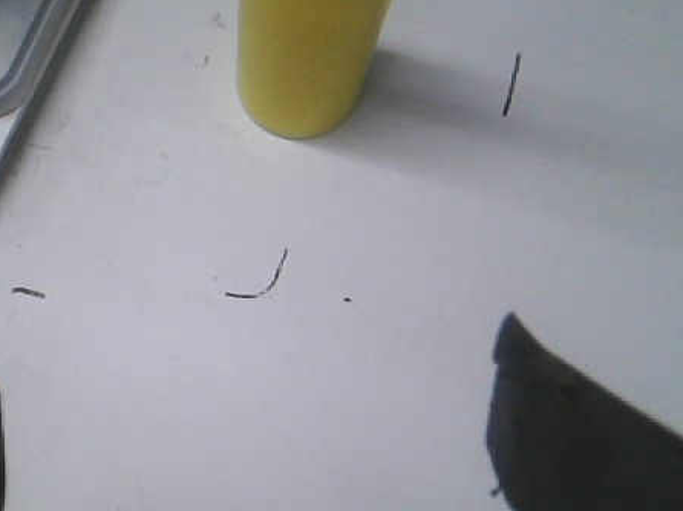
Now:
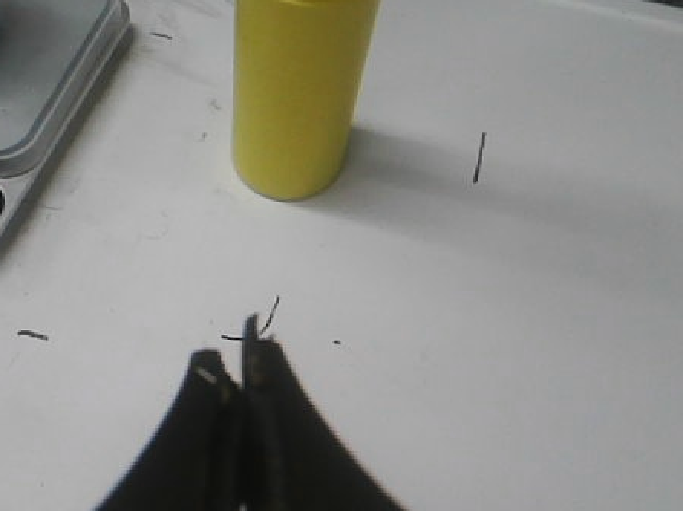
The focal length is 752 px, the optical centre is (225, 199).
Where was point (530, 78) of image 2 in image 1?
out of view
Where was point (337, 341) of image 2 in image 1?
[348, 299]
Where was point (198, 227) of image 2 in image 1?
[200, 169]
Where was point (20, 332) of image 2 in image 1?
[15, 289]
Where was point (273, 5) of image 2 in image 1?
out of view
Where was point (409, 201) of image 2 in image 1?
[432, 137]
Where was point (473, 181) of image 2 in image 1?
[504, 113]
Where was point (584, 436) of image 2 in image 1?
hidden
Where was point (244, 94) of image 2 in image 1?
[251, 32]
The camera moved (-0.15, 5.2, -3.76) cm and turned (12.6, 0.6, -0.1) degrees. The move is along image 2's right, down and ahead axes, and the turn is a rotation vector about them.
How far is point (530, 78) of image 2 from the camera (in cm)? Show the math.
Same point in image 1: out of view, so can't triangulate
Depth ≈ 46.7 cm
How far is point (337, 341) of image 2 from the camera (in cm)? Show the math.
Same point in image 1: (348, 299)
Lens distortion: small
Without the rotation = (348, 299) rotated by (-12.6, -0.6, 0.1) degrees = (346, 475)
Disparity in y = 475 - 341 = 134 px
Pixels from centre = 475 - 199 = 276 px
Depth = (focal length · move down - pixels from centre · move ahead) / disparity = (752 · 5.2 - 276 · (-3.76)) / 134 = (3910.4 - (-1037.76)) / 134 = 4948.16 / 134 = 36.9 cm
